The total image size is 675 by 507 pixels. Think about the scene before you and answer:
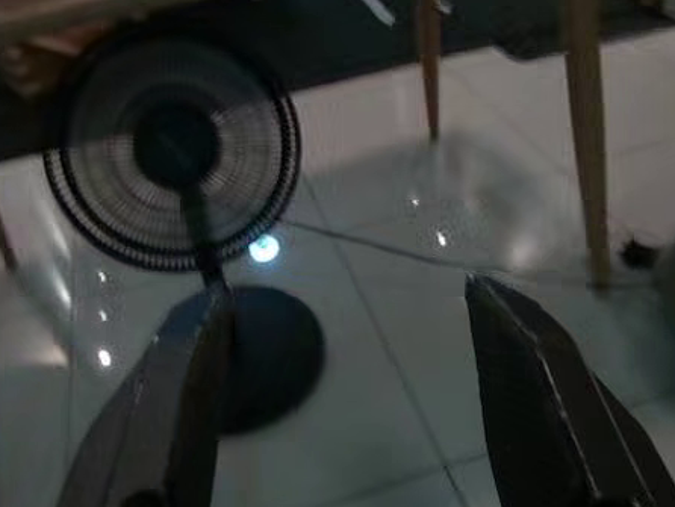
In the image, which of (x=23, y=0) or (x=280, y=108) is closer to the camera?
(x=23, y=0)

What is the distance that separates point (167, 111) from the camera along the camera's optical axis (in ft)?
2.48

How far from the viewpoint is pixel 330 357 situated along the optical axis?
1058mm

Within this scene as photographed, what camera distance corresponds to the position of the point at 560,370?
83 mm

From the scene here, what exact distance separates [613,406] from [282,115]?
2.447 ft

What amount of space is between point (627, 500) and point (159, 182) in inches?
30.27

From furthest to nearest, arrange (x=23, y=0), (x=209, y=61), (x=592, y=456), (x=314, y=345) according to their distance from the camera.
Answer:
(x=314, y=345)
(x=209, y=61)
(x=23, y=0)
(x=592, y=456)

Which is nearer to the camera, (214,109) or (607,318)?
(214,109)

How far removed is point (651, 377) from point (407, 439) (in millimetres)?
380

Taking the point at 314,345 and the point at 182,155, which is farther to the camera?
the point at 314,345

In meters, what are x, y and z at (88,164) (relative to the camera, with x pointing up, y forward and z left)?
(0.112, 0.752, 0.312)

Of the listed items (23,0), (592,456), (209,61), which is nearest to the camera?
(592,456)

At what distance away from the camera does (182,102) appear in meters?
0.76

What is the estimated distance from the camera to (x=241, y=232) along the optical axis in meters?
0.81

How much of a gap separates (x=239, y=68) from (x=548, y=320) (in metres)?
0.73

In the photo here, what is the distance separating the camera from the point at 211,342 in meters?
0.10

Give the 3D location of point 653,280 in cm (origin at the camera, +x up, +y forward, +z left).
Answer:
(-4.6, 110.9, -54.9)

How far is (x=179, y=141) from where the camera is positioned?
0.77 metres

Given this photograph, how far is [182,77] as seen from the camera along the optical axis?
2.446 ft

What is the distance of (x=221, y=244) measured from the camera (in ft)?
2.67

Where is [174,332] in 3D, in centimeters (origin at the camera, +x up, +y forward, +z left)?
(-1.2, 9.1, 2.4)

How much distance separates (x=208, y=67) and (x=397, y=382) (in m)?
0.57

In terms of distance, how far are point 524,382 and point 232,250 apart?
2.480 feet
